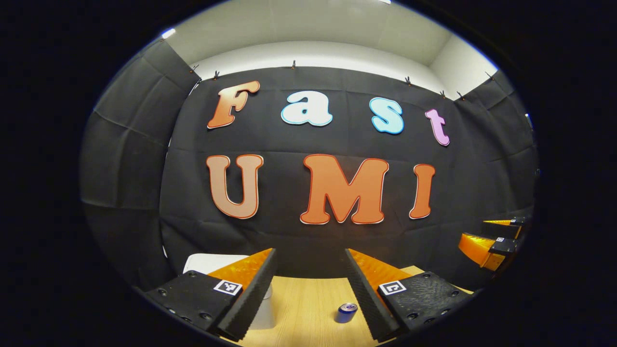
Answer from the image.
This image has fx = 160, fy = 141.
[INFO] camera range to the point at x=203, y=86: 76.9 cm
[INFO] the point at x=298, y=254 distance from the point at x=218, y=279: 68.4 cm
[INFO] nearer of the point at x=371, y=252 and the point at x=218, y=279: the point at x=218, y=279
